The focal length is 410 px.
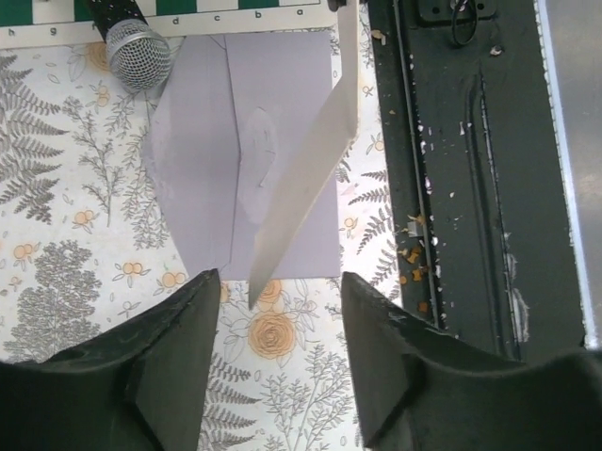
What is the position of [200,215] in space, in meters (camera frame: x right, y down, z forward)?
(-0.087, -0.009, 0.347)

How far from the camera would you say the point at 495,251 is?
0.35m

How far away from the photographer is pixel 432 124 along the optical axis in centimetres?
36.2

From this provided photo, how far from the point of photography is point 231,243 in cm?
34.6

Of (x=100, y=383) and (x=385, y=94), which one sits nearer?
(x=100, y=383)

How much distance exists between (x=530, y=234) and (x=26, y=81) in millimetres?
464

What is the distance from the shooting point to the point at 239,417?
33.4cm

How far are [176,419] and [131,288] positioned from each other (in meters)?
0.27

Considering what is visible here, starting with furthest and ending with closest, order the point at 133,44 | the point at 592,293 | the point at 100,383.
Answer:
the point at 592,293
the point at 133,44
the point at 100,383

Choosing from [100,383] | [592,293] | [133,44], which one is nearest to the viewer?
[100,383]

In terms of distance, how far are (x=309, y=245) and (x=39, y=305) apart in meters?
0.24

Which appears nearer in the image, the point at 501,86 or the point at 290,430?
the point at 290,430

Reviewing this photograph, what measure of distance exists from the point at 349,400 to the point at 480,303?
139mm

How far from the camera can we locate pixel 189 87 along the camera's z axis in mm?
355

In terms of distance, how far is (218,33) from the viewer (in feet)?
1.19

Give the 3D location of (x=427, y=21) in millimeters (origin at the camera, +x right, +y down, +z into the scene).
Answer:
(112, -183, 366)

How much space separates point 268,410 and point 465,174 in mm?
264

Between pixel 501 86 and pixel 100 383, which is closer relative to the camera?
pixel 100 383

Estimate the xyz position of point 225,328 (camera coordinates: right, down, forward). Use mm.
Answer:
(-64, 87, 340)

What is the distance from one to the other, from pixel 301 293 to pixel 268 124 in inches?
5.88

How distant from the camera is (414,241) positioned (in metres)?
0.37

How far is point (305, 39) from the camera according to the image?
0.36 m

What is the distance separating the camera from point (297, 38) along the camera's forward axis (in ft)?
1.19
